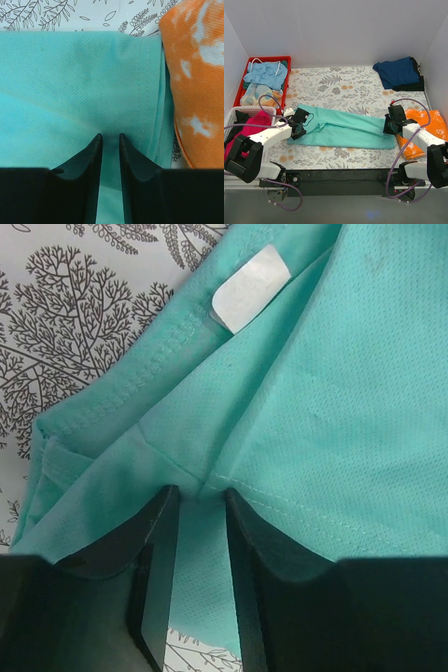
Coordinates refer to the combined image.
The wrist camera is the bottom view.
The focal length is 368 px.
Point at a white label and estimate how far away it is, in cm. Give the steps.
Location: (245, 289)
Endpoints: (215, 321), (282, 260)
Apparent size = √((282 - 215)² + (321 - 260)²) = 91 px
Actual size ≈ 2.9 cm
Distance from the camera = focal length · actual size / apparent size = 368 · 2.9 / 91 = 11.7 cm
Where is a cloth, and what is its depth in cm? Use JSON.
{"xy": [359, 392], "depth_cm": 14.1}
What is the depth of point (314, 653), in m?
0.04
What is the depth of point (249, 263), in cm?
12.1
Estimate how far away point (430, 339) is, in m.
0.14
